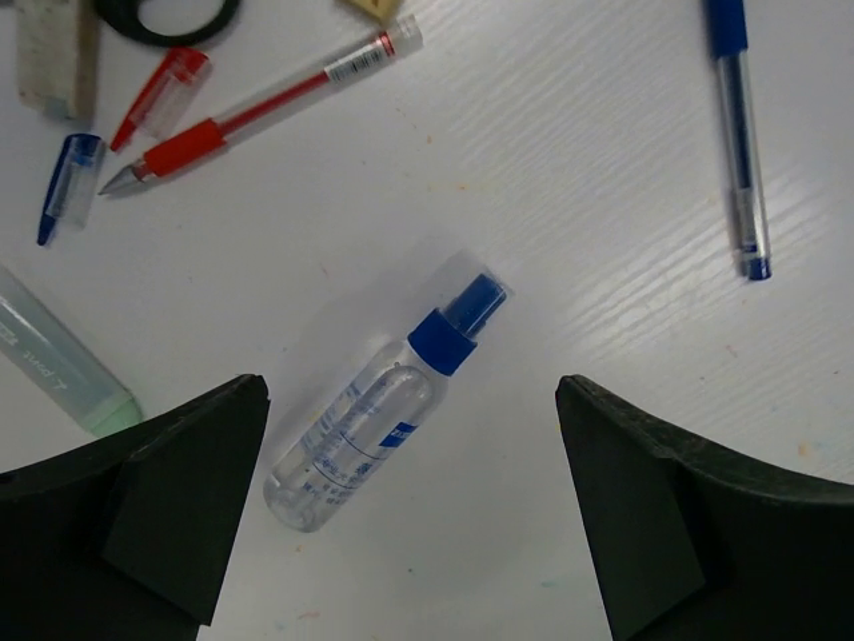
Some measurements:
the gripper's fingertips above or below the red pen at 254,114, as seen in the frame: Below
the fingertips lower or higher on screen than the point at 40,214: Lower
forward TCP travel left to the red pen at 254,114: 100 mm
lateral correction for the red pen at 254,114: Left
